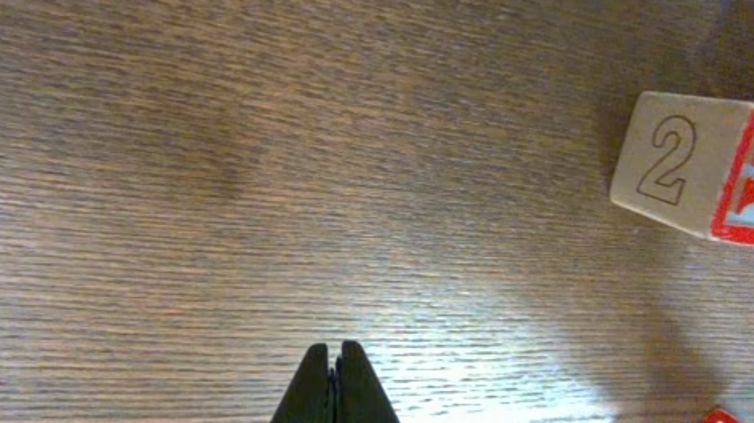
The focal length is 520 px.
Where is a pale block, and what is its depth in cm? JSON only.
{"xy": [727, 165], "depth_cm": 10.9}
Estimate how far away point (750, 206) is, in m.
0.111
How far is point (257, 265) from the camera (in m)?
0.123
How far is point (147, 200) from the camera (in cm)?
11.4
